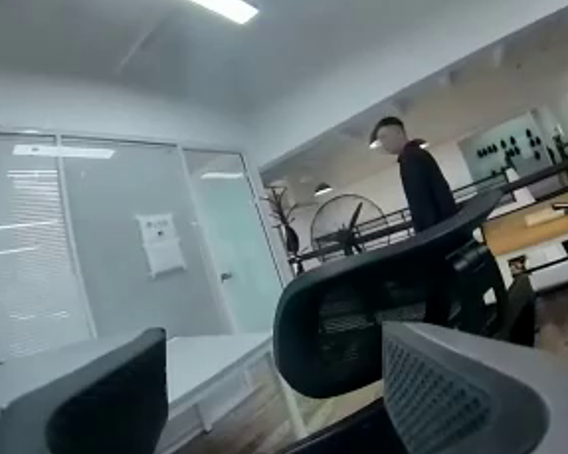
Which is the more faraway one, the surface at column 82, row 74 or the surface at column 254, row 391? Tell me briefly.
The surface at column 254, row 391 is further.

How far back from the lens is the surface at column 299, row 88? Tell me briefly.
Its depth is about 3.01 m.

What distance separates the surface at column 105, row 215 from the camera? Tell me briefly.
Approximately 1.92 m.

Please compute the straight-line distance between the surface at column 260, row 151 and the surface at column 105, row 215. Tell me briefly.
1.94 m

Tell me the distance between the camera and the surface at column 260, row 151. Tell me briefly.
About 3.38 m.

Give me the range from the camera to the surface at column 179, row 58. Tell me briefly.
About 2.72 m from the camera.

